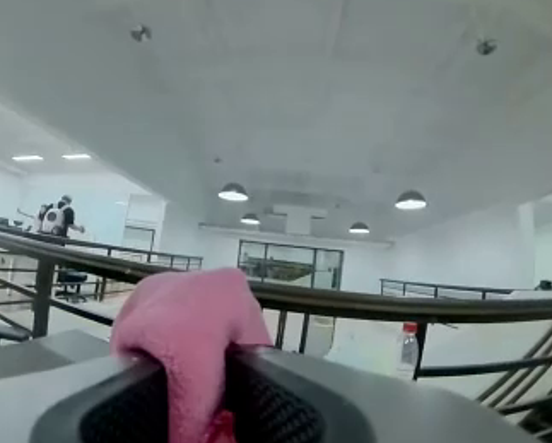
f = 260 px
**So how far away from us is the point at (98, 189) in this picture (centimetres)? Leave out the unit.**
513.8

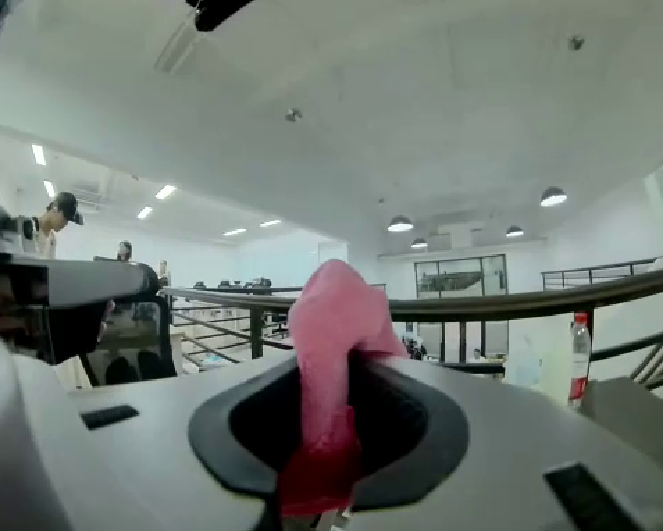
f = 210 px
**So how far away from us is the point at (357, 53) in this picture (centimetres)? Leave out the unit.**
172.1

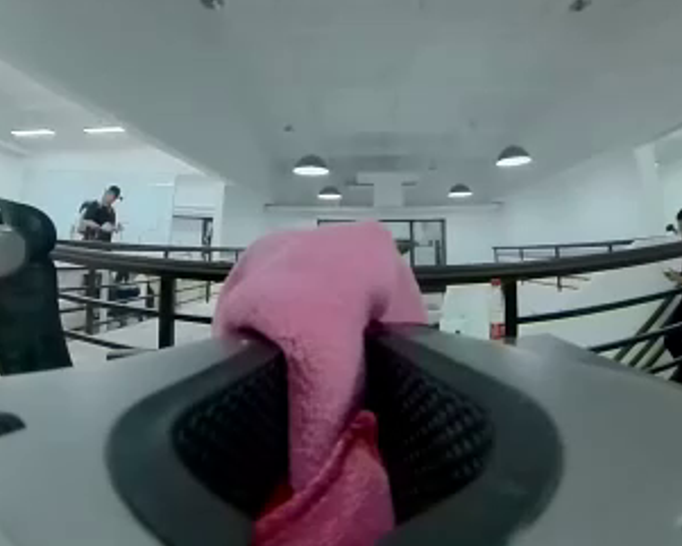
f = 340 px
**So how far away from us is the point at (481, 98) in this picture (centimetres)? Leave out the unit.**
455.6

